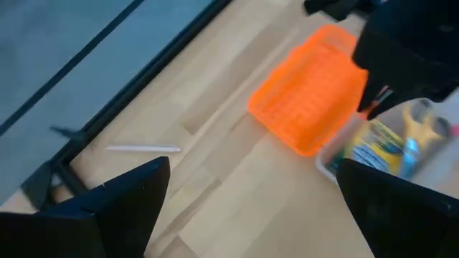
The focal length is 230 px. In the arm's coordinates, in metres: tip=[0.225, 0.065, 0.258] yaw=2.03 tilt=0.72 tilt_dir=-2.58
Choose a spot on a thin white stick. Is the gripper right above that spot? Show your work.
Thin white stick: pixel (143, 147)
Going straight down, the gripper lands at: (254, 206)
Offset right in the picture ≈ -0.192 m
Offset up in the picture ≈ 0.101 m
Picture right, in the arm's axes = (cos(yaw), sin(yaw)) = (cos(2.03), sin(2.03)) = (-0.443, 0.896)
Picture up, in the arm's axes = (-sin(yaw), cos(yaw)) = (-0.896, -0.443)
Move = offset right × picture right + offset up × picture up = -0.192 × (-0.443, 0.896) + 0.101 × (-0.896, -0.443) = (-0.005, -0.217) m
Target = tip + move = (0.225, 0.065) + (-0.005, -0.217) = (0.220, -0.152) m
Length of the move = √((-0.005)² + (-0.217)²) = 0.217 m
Lined up (within 0.02 m)? 0.217 ≥ 0.02, so no
